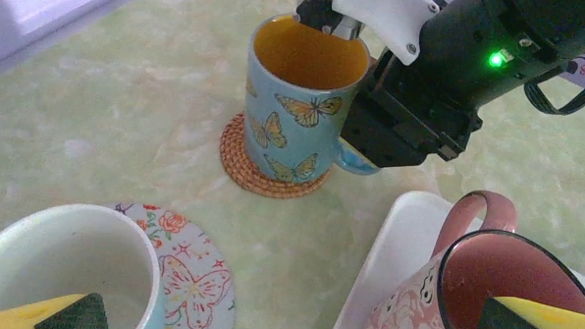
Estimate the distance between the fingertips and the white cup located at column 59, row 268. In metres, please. 0.179 m
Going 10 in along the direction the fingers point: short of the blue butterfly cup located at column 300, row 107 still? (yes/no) no
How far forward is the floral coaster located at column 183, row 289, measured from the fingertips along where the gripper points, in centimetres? 13.1 cm
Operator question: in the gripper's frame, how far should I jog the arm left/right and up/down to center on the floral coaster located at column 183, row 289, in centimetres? left by 7.8 cm and down by 13.8 cm
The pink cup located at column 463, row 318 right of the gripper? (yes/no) yes
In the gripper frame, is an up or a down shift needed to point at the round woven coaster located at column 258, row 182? down
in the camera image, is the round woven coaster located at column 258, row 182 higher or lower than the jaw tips higher
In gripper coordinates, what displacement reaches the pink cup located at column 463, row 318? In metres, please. right by 0.123 m, down by 0.151 m and forward by 0.119 m
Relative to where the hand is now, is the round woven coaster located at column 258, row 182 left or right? left
